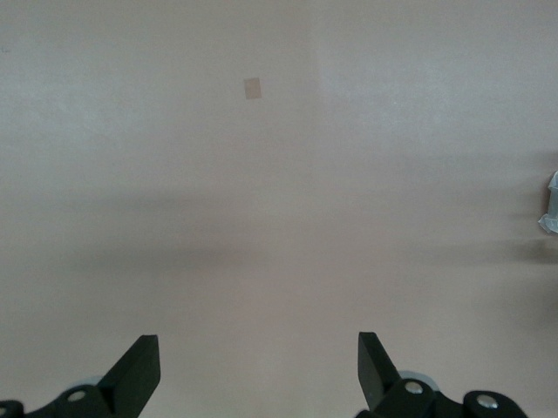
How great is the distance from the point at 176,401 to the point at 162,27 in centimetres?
64.3

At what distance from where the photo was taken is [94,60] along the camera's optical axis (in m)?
0.505

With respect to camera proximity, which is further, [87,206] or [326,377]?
[326,377]

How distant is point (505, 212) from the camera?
552mm

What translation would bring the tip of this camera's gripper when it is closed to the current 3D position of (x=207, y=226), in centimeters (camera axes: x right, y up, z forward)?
(-11.1, 3.9, 39.3)

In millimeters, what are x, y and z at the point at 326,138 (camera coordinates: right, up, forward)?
(70, 116, 528)

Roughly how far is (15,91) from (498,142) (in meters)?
0.754

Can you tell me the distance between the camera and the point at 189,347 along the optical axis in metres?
0.604

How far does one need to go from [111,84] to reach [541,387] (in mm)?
909

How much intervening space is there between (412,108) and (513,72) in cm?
15.9

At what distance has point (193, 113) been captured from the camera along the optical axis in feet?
1.708

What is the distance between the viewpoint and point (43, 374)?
24.23 inches

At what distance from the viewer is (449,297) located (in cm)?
58.3

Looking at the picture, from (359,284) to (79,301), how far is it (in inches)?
19.19

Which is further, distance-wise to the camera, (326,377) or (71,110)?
(326,377)

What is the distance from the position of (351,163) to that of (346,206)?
71 millimetres

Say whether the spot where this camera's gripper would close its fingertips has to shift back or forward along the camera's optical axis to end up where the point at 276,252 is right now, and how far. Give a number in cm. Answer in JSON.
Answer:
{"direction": "forward", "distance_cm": 40.2}

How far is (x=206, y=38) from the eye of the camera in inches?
19.62

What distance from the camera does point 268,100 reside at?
0.516 meters

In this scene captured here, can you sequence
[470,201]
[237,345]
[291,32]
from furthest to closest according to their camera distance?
[237,345] → [470,201] → [291,32]

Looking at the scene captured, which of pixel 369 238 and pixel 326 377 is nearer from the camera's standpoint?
pixel 369 238

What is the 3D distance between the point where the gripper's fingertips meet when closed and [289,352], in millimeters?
480

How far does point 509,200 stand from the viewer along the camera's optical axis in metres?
0.548

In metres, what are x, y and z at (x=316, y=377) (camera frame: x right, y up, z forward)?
(0.063, -0.302, 0.616)

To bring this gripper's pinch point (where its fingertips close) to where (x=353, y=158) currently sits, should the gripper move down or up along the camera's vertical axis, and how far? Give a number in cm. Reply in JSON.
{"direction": "up", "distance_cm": 14.9}

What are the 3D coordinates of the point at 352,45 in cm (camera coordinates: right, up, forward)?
(10.6, 24.9, 50.0)

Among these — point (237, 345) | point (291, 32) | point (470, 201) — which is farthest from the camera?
point (237, 345)
